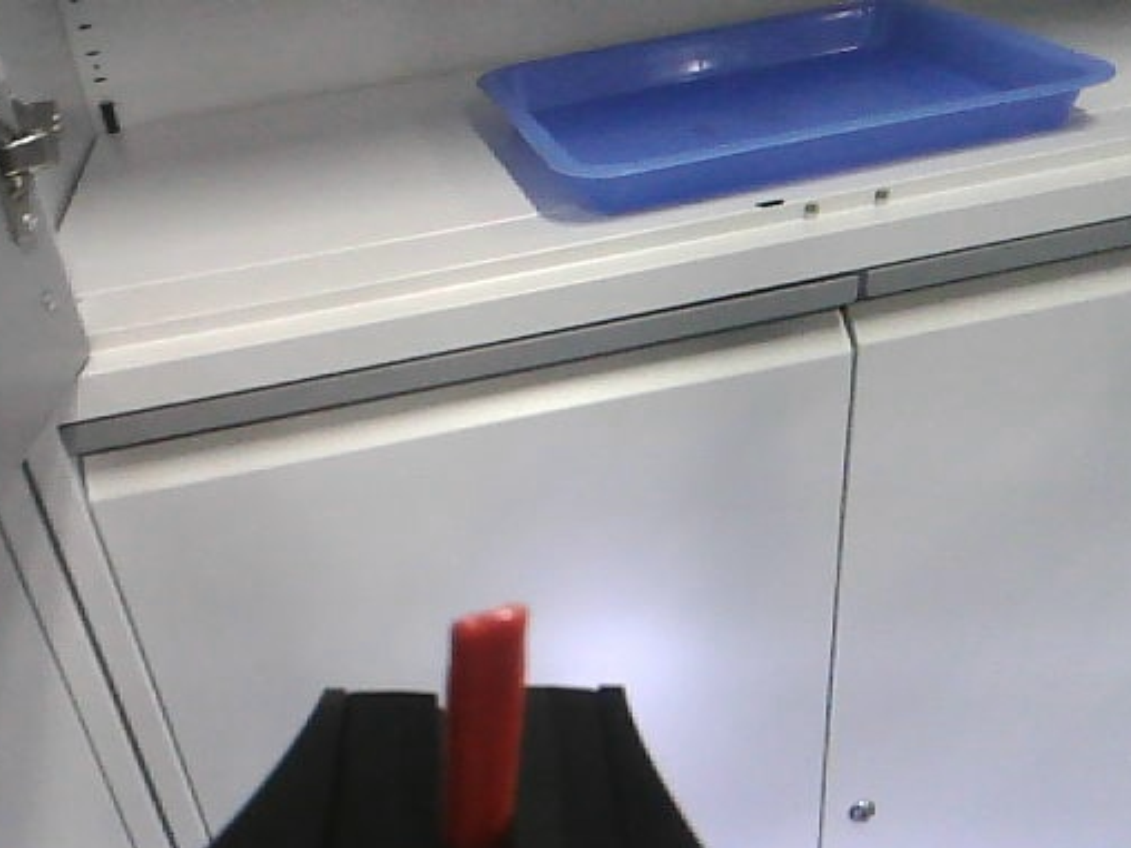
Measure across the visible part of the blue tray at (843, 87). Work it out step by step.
Actual size: about 32.2 cm
Opposite edges: (531, 145), (1063, 47)
Size in pixels = sqrt((1063 - 531)^2 + (145 - 47)^2) = 541 px
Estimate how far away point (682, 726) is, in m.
0.730
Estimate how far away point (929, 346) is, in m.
0.602
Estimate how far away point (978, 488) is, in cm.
66.3
